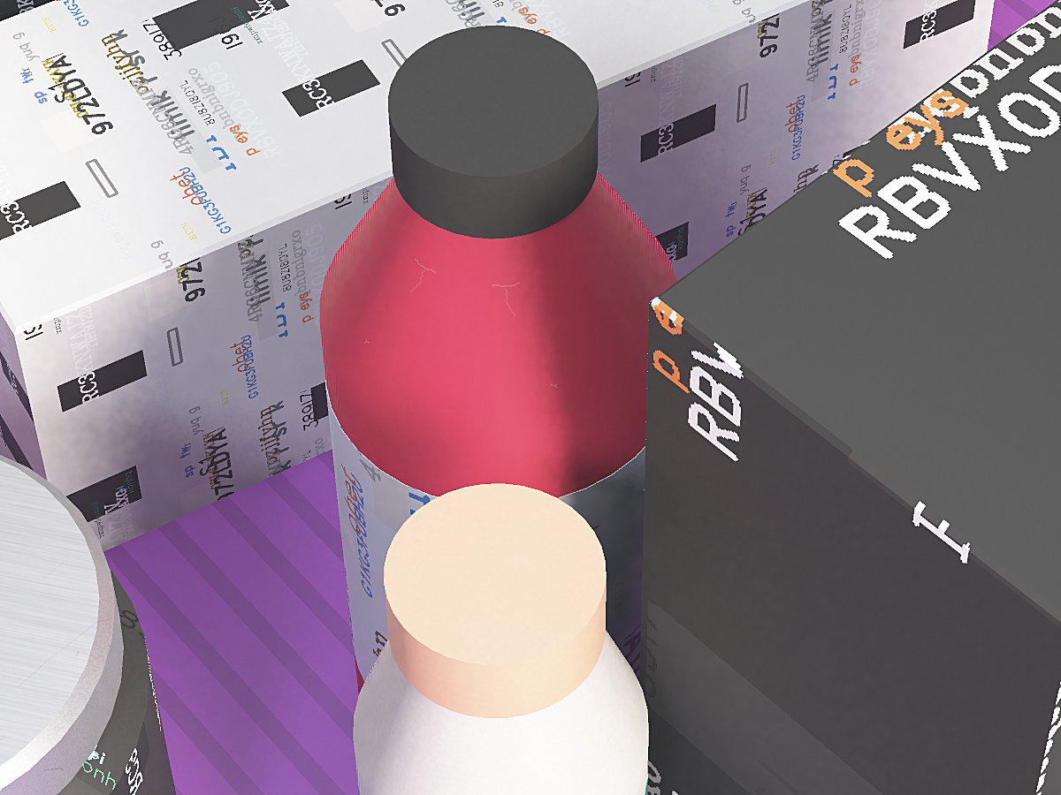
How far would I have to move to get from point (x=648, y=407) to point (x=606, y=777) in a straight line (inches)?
Estimated: 2.2 inches.

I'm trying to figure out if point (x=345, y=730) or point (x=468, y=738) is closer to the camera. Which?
Point (x=468, y=738) is closer.

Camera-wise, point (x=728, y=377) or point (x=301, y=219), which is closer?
I'd say point (x=728, y=377).

